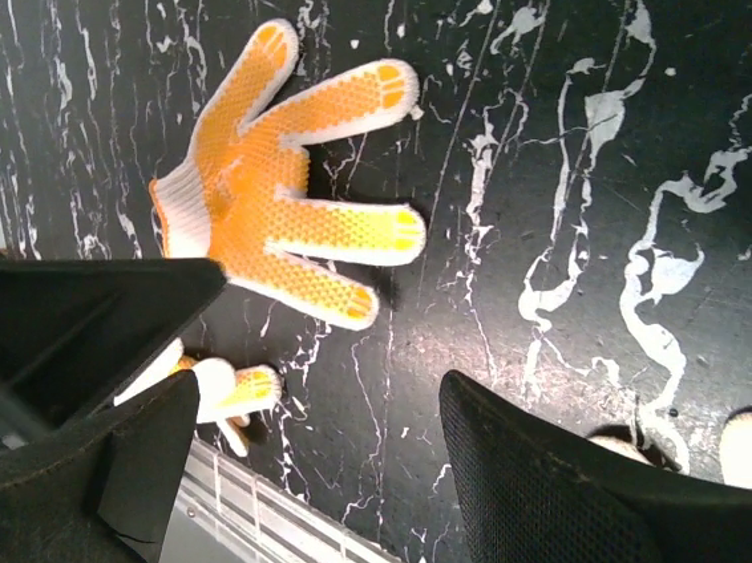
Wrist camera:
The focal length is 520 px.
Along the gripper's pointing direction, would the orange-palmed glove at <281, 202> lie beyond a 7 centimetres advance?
yes
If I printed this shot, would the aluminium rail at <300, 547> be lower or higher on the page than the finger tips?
lower
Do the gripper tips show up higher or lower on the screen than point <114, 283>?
lower
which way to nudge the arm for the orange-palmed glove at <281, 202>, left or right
left
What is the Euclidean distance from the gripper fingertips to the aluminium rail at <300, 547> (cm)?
about 28.3 centimetres
